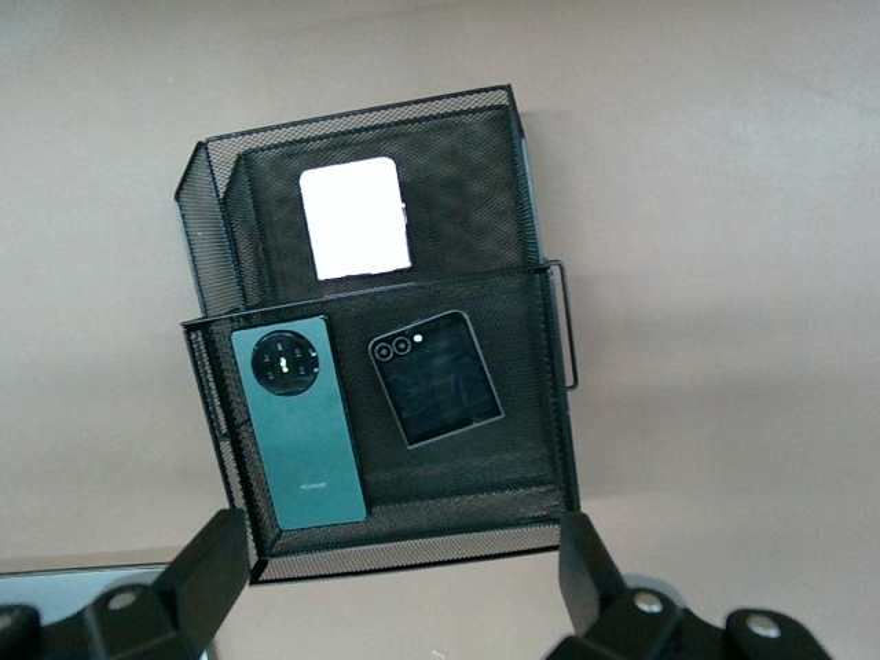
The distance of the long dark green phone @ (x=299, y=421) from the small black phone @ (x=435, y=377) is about 10.2cm.
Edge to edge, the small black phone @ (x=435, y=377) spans 6.8cm.
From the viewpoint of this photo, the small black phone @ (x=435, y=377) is 36.5cm away.
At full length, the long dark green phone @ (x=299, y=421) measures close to 15.2cm.
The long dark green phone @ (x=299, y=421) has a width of 6.9cm.
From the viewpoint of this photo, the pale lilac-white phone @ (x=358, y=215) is 40.4cm away.
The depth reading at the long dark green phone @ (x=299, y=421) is 37.5cm.
